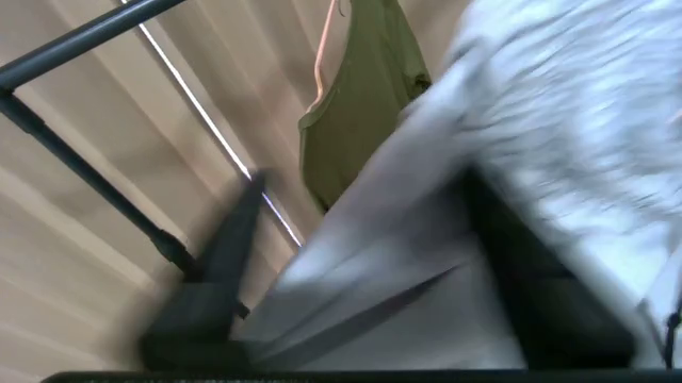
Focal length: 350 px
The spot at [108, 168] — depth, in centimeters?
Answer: 67.7 centimeters
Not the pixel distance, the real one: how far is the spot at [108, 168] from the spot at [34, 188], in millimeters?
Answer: 147 millimeters
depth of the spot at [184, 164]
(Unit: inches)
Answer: 28.8 inches
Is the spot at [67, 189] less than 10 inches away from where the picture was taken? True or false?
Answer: False
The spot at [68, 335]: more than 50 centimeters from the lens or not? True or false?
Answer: True
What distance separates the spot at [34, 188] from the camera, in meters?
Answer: 0.670 meters
